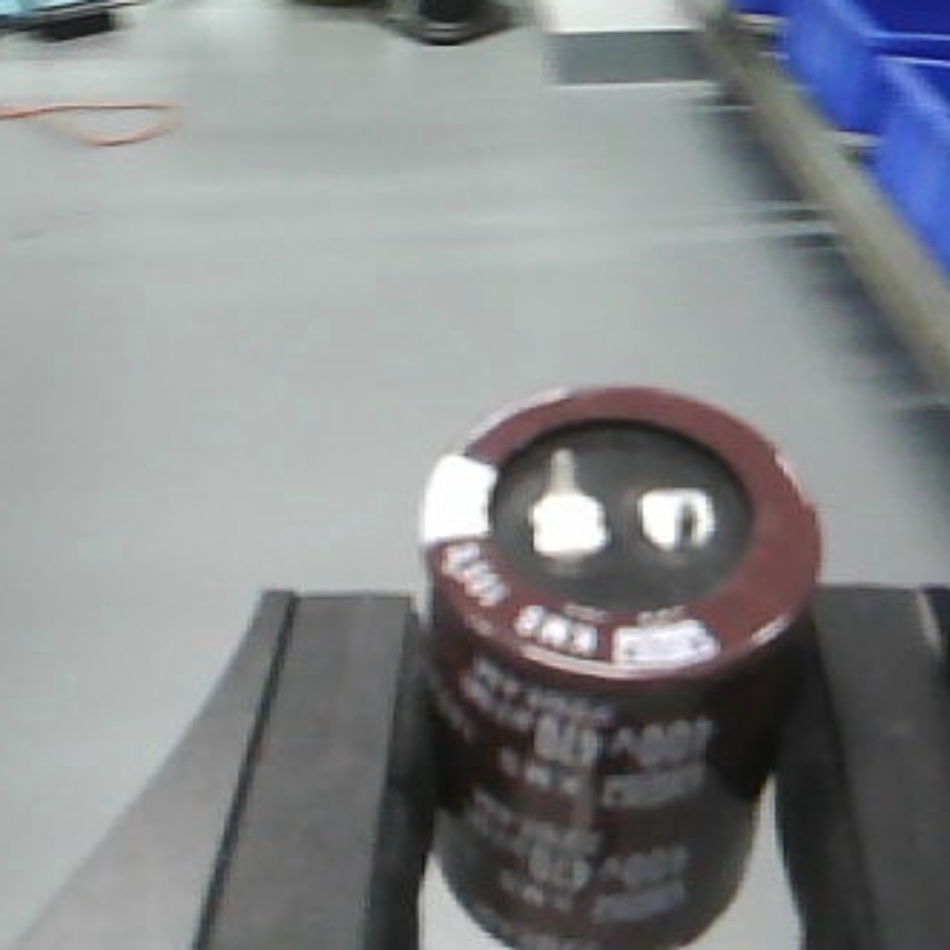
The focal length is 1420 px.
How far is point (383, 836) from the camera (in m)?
0.100
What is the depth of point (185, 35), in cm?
295.6
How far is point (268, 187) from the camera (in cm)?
239.8
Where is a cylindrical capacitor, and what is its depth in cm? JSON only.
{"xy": [612, 673], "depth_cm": 10.9}
